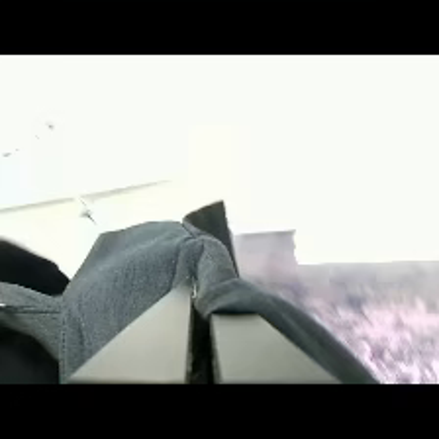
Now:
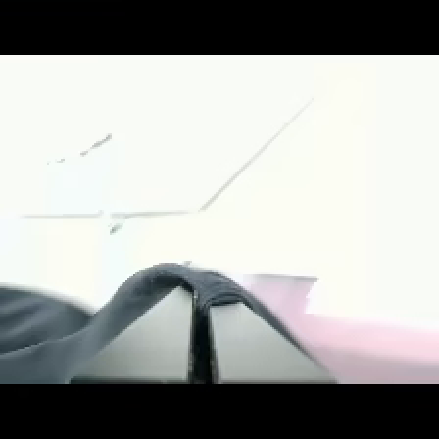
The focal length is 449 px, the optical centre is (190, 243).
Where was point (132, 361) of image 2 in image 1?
on the gripper
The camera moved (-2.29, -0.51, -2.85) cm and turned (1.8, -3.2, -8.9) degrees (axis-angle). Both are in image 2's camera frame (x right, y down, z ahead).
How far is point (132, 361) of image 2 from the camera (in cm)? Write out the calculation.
In image 1: it moves with the camera, so can't triangulate
Depth by eye ≈ 10.3 cm
